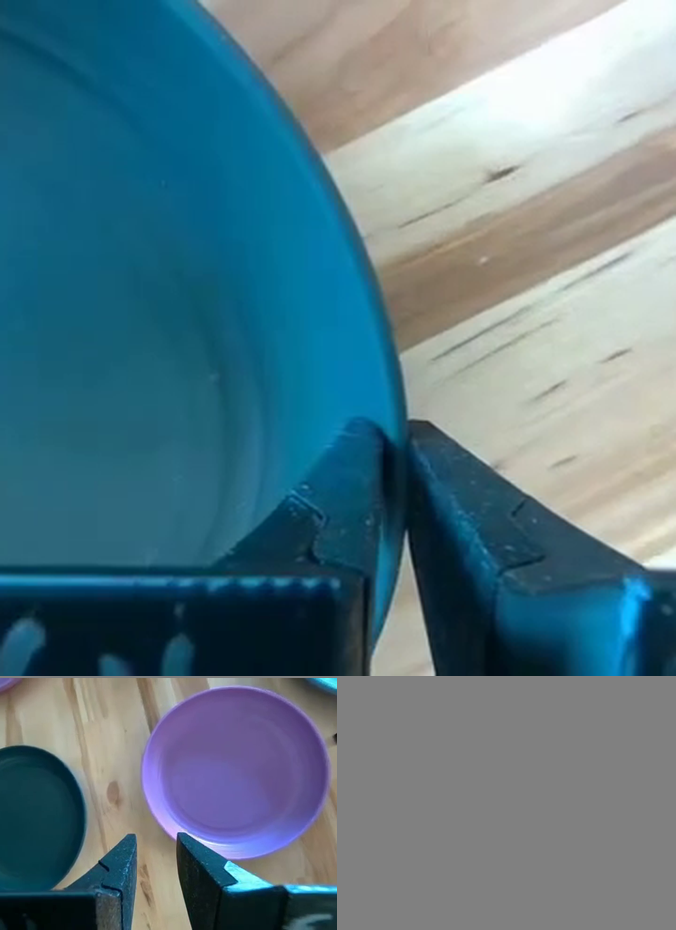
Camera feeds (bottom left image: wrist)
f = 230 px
What is the fingertip distance to the purple plate @ 236,789?
A) 19.9 centimeters B) 12.0 centimeters
-> A)
